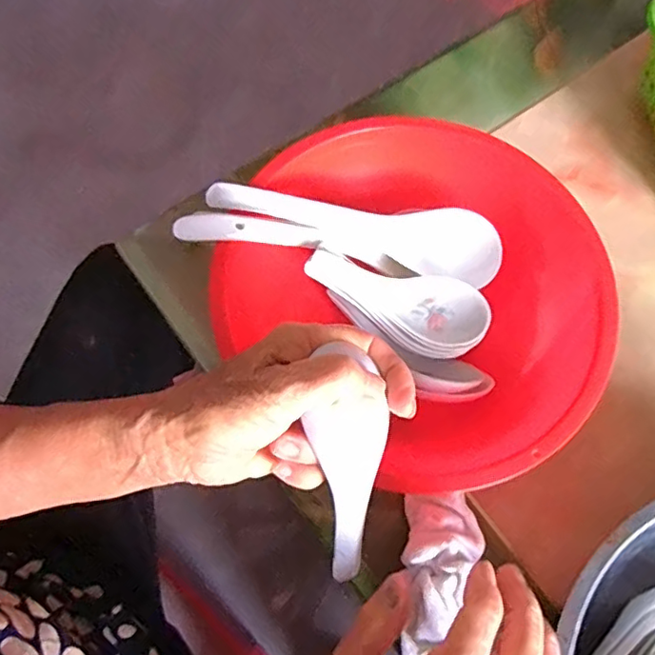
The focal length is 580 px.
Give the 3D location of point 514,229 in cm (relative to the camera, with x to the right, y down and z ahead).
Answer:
(13.2, -6.9, 40.7)

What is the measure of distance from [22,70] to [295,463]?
130.6 centimetres

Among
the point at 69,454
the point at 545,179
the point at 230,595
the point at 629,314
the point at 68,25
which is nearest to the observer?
the point at 69,454

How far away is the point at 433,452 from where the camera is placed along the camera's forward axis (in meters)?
0.353

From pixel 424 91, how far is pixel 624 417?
1.050ft

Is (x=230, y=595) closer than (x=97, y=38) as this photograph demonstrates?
Yes

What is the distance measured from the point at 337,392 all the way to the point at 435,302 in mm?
176

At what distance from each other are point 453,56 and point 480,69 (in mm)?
28

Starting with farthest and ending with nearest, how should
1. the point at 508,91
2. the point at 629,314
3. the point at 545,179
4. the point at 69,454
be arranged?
the point at 508,91 → the point at 629,314 → the point at 545,179 → the point at 69,454

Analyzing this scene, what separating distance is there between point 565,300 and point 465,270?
0.073 meters

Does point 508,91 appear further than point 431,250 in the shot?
Yes

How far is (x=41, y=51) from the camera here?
1.226 meters

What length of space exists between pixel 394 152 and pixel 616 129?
23.3cm

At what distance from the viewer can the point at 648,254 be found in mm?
465

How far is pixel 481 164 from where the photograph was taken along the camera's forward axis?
41.1cm

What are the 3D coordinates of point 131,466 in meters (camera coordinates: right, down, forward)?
(-0.092, 0.065, 0.271)

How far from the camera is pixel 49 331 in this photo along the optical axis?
1.648 ft

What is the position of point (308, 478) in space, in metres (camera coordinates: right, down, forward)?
(-0.009, 0.073, 0.278)

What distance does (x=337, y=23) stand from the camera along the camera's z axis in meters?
1.262

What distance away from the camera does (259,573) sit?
2.666 feet

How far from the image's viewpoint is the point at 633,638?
0.345 meters

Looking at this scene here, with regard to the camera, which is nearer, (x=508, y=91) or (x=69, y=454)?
(x=69, y=454)

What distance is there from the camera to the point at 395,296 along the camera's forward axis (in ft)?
1.321
